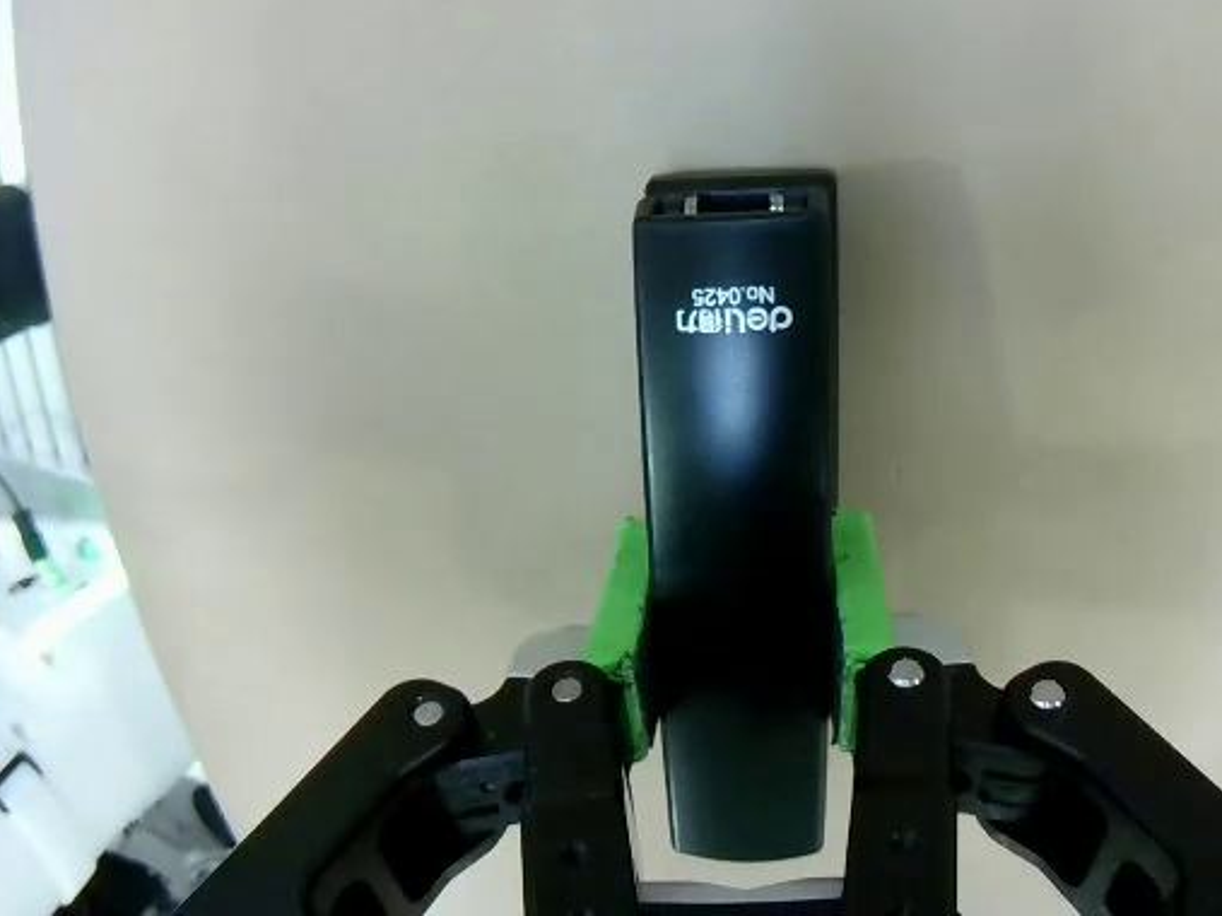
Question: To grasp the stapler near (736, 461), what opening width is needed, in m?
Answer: approx. 0.028 m

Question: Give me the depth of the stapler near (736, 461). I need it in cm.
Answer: approx. 12.3 cm

